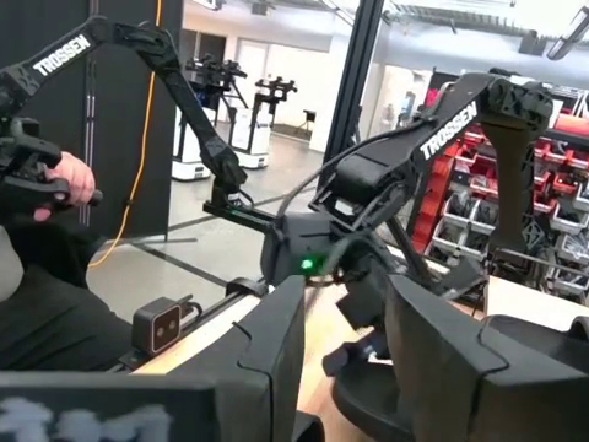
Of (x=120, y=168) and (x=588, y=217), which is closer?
(x=588, y=217)

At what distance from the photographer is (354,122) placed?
70.8 centimetres

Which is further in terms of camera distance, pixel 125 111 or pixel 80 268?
pixel 125 111

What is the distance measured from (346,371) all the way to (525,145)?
0.367m

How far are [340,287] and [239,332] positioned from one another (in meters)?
0.580

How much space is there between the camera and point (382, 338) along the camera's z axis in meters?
0.365

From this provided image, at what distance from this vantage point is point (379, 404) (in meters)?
0.360

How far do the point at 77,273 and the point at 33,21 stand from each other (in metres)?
1.317

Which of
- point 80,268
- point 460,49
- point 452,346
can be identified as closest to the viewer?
point 452,346

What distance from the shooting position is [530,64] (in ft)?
12.801

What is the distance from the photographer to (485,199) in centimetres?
207.9

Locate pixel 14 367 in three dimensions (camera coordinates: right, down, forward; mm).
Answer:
(-395, 207, 565)

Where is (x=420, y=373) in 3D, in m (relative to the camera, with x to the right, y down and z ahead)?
(0.025, 0.031, 0.079)

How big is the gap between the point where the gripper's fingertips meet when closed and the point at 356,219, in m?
0.275

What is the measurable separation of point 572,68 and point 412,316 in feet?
15.526

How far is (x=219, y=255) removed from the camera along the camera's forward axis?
245.3cm

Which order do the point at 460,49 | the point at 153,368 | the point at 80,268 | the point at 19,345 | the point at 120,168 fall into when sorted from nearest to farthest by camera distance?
the point at 153,368 → the point at 19,345 → the point at 80,268 → the point at 120,168 → the point at 460,49

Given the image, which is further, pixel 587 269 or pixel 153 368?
pixel 587 269

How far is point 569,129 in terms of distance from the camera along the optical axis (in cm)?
185.6

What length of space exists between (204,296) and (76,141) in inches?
37.52

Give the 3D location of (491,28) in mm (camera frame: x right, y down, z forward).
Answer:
(2032, -1979, 4012)

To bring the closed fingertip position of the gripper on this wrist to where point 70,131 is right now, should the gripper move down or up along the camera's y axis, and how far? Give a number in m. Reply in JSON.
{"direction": "up", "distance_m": 0.433}

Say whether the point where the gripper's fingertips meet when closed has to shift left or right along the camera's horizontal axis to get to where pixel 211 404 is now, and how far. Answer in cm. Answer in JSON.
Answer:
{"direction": "left", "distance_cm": 2.1}

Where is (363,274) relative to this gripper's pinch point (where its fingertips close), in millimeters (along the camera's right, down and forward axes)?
(48, 28, 242)

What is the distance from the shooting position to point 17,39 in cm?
161.4

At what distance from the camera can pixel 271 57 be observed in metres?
4.674

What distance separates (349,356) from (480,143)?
204.3 cm
